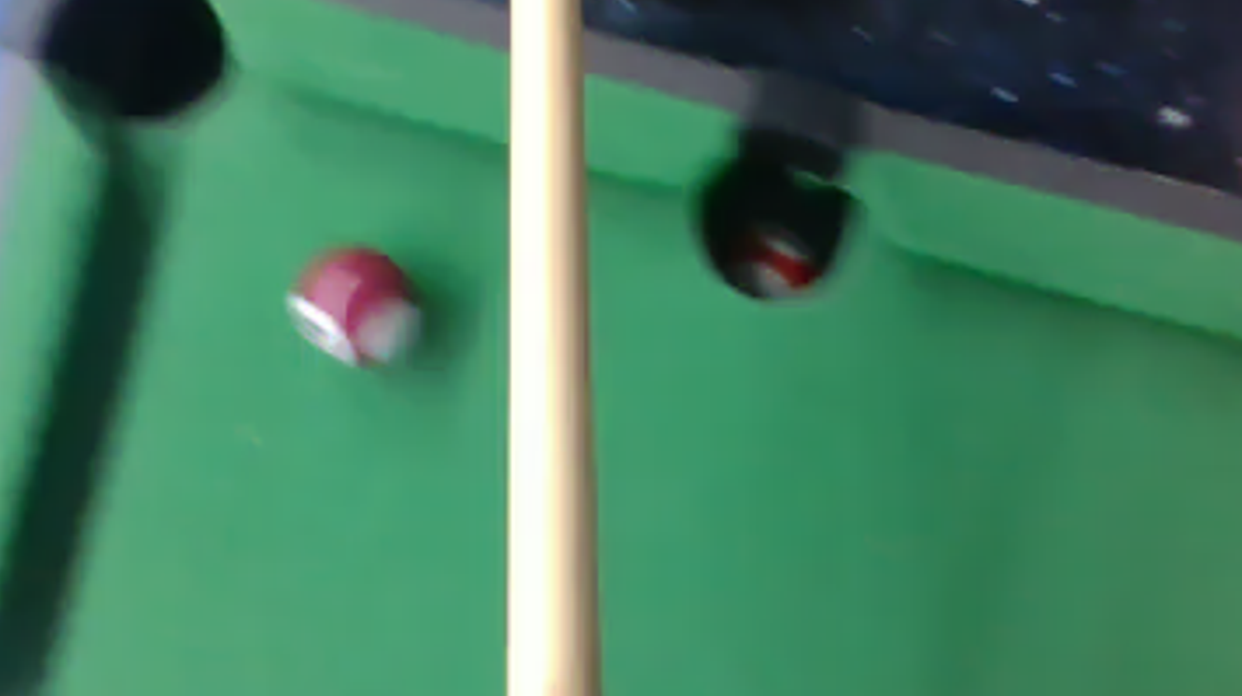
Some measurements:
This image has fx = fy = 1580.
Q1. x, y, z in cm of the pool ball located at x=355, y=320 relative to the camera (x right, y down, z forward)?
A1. [-4.6, 0.2, 32.5]

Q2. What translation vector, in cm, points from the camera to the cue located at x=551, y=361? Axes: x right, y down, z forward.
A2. [-0.3, 0.6, 18.3]

